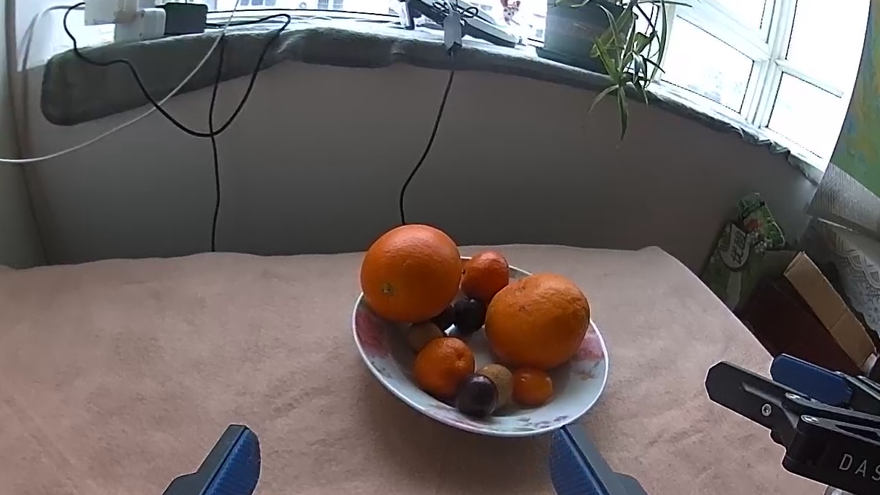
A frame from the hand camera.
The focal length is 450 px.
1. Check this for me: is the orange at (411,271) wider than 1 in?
Yes.
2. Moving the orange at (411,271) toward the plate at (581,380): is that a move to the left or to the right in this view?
Right.
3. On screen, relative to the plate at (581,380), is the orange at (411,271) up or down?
Up.
